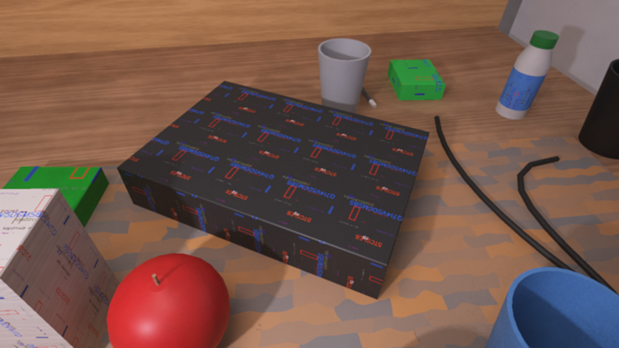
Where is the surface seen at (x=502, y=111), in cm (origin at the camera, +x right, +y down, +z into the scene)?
(28.4, -9.2, 53.3)

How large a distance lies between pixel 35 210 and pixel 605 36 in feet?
2.706

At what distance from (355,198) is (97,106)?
425mm

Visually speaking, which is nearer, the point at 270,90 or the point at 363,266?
the point at 363,266

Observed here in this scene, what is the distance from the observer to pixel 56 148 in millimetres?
461

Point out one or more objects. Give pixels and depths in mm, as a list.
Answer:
- cup (343,73): 453 mm
- box (284,181): 347 mm

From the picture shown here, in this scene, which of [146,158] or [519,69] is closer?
[146,158]

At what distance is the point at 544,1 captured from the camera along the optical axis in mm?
733

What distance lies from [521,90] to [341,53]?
0.254 m

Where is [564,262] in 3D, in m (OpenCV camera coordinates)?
(0.247, 0.086, 0.351)

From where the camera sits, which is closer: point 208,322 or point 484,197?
point 208,322

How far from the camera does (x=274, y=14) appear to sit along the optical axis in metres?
0.684

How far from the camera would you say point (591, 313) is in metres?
0.246

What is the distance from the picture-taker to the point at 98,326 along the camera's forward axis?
28.5 centimetres

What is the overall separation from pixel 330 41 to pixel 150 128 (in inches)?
10.71

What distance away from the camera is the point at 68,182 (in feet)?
1.245

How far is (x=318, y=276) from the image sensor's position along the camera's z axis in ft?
1.094

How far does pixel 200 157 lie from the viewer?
0.370 metres
